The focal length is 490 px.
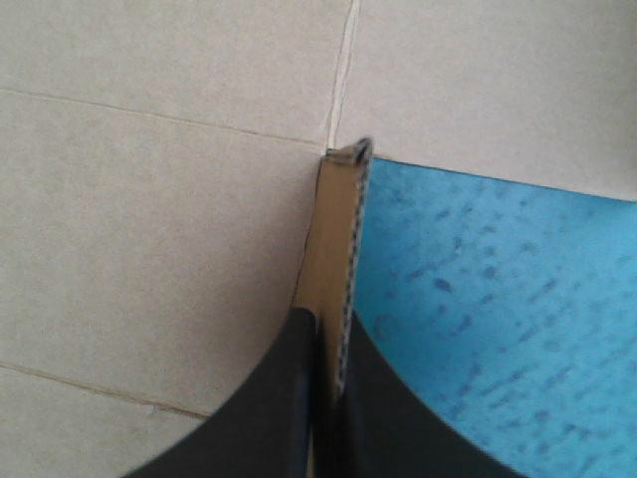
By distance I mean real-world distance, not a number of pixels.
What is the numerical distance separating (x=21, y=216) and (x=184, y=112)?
0.069 m

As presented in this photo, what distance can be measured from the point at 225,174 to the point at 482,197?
85 millimetres

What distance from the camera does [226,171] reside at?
0.167 metres

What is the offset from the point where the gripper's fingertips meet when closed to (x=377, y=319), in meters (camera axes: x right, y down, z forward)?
(0.019, 0.002, 0.039)

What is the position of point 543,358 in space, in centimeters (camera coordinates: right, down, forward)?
(7.2, 4.5, 15.6)

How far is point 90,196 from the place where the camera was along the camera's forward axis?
172 mm

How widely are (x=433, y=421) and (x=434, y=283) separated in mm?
89

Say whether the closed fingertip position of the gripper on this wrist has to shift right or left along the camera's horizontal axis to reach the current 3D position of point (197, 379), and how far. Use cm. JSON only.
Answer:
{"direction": "left", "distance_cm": 4.2}

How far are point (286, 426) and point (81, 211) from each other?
132 millimetres

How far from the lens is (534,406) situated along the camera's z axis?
6.17 inches

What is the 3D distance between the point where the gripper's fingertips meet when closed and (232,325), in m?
0.053

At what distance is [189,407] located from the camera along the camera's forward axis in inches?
6.59

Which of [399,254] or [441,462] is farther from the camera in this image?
[399,254]

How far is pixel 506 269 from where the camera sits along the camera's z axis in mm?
157

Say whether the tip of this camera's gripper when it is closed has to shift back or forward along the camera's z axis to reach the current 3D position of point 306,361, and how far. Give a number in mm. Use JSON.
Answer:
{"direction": "back", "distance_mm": 30}

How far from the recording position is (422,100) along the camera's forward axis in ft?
0.526

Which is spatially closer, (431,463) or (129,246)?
(431,463)

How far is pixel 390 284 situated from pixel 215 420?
0.317 feet

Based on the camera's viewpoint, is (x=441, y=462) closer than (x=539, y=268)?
Yes

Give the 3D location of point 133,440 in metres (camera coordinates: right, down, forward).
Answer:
(-0.062, 0.077, 0.169)

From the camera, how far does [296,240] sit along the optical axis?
164mm

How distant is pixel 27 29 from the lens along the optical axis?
17.6 centimetres

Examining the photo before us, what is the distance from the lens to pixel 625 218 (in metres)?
0.154

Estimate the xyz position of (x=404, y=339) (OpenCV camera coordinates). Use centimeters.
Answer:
(2.9, 4.0, 16.0)

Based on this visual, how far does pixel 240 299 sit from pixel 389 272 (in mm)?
51
